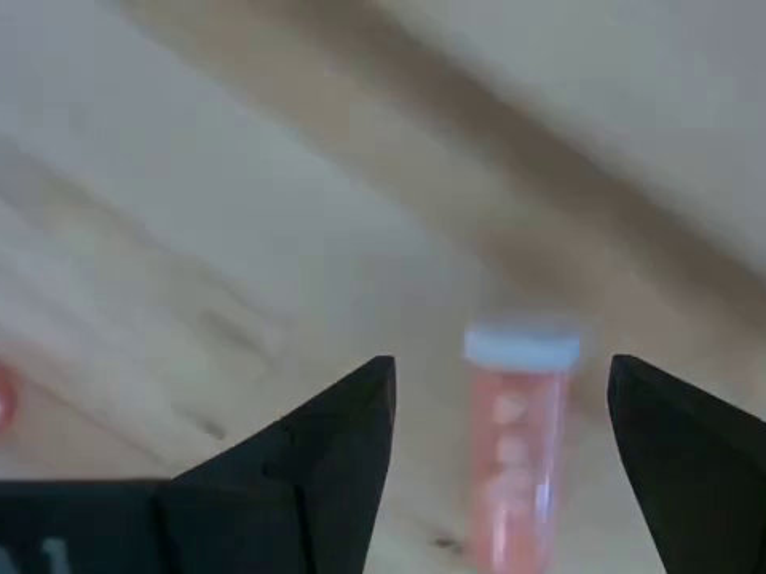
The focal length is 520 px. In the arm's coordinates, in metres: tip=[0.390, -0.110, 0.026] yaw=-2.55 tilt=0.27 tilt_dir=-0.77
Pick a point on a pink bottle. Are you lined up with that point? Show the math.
Pink bottle: pixel (521, 353)
Where the gripper would land: (504, 342)
Error right in the picture ~ 0.005 m
Error up in the picture ~ -0.003 m
Picture right, in the arm's axes = (cos(yaw), sin(yaw)) = (cos(-2.55), sin(-2.55)) = (-0.830, -0.558)
Picture up, in the arm's axes = (-sin(yaw), cos(yaw)) = (0.558, -0.830)
Move = error right * picture right + error up * picture up = 0.005 * (-0.830, -0.558) + (-0.003) * (0.558, -0.830) = (-0.006, 0.000) m
Goal = tip + move = (0.390, -0.110) + (-0.006, 0.000) = (0.384, -0.110) m
Distance to move = sqrt((-0.006)**2 + 0.000**2) = 0.006 m
Lined up (within 0.02 m)? 0.006 < 0.02, so yes
